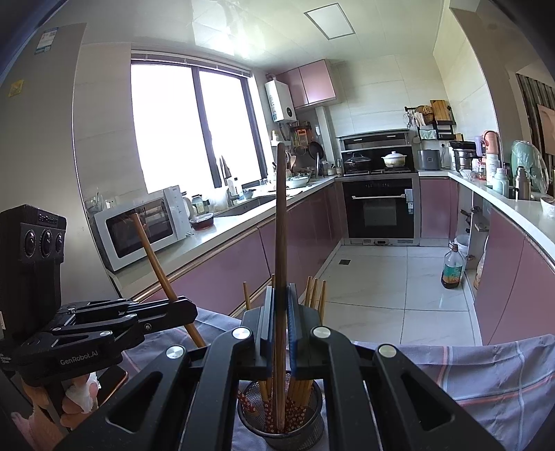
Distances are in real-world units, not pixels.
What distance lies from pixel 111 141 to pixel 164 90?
67.9 centimetres

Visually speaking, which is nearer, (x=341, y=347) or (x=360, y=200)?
(x=341, y=347)

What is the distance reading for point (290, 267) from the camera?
4.580 ft

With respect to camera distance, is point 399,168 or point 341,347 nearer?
point 341,347

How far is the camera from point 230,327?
418 mm

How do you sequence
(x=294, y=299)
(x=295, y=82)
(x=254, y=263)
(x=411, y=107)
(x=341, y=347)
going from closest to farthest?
(x=341, y=347) < (x=294, y=299) < (x=254, y=263) < (x=411, y=107) < (x=295, y=82)

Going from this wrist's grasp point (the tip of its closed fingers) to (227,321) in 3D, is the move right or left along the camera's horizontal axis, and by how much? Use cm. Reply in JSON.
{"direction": "left", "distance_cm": 11.7}

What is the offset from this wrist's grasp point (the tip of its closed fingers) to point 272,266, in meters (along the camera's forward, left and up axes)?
(1.087, 0.035, -0.114)

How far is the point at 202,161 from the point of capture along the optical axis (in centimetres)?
157.9

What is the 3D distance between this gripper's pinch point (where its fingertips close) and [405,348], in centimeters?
27.8

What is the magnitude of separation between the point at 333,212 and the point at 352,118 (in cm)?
128.0

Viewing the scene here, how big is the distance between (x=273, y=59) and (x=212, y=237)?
2.208 meters

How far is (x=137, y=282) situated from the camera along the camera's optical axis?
56.8cm

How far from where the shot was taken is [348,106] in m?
2.194

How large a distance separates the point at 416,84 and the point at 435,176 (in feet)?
4.090

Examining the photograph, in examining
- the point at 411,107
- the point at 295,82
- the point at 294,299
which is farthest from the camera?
the point at 295,82

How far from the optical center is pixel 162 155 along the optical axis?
4.117ft

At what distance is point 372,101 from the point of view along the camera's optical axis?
2010 mm

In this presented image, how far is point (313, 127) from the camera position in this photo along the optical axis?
2499mm

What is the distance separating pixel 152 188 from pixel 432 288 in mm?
2143

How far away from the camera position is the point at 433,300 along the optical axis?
118.0cm

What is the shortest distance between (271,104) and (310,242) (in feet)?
5.454

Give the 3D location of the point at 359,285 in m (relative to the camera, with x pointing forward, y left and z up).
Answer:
(1.630, -0.657, -0.373)

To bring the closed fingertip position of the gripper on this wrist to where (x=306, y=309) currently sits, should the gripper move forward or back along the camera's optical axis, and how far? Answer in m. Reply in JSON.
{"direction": "back", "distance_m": 0.033}

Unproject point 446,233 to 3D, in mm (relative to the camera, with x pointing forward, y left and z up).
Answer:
(1702, -1742, 67)

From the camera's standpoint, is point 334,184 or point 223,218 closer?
point 223,218

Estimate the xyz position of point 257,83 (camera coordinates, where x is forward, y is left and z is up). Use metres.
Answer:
(1.930, 0.237, 1.781)
